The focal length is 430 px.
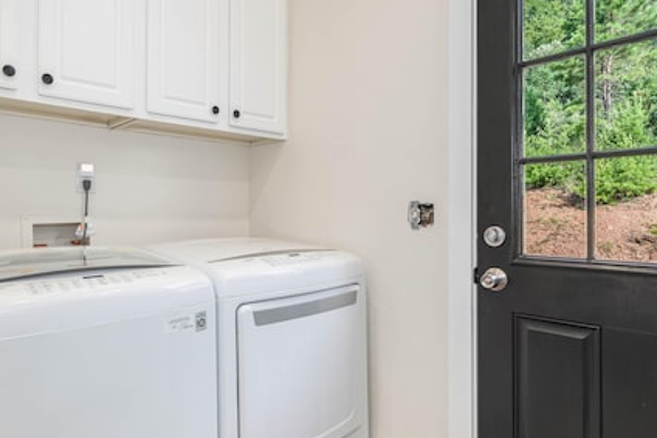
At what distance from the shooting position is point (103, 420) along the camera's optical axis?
3.27 feet

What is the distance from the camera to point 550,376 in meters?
1.33

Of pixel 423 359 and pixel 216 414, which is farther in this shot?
pixel 423 359

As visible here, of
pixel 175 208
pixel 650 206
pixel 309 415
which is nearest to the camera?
pixel 650 206

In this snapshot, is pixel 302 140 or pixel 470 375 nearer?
pixel 470 375

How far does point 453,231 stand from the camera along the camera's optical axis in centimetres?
150

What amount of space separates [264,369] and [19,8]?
138 cm

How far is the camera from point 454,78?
1.48 meters

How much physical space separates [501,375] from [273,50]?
5.36ft

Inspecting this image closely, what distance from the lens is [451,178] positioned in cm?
150

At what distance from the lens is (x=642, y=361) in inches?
46.7

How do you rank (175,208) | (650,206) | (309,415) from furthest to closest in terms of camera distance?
(175,208), (309,415), (650,206)

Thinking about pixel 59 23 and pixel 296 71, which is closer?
pixel 59 23

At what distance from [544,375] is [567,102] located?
31.3 inches

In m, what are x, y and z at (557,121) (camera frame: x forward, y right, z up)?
(1.33, 0.66, 0.29)

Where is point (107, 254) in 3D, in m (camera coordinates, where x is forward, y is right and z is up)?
(1.39, -0.76, -0.12)

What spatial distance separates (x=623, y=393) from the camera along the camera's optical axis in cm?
121

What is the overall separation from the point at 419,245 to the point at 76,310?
1137 mm

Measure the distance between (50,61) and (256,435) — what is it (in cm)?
138

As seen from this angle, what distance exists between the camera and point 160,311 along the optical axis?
43.4 inches

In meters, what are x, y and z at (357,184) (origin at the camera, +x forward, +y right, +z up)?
(1.81, 0.11, 0.15)

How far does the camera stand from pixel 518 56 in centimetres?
137

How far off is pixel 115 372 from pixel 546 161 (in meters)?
1.33
